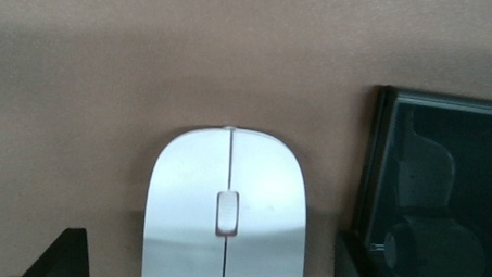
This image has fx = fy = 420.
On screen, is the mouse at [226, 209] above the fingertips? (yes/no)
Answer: yes
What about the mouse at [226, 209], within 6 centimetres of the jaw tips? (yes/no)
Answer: yes
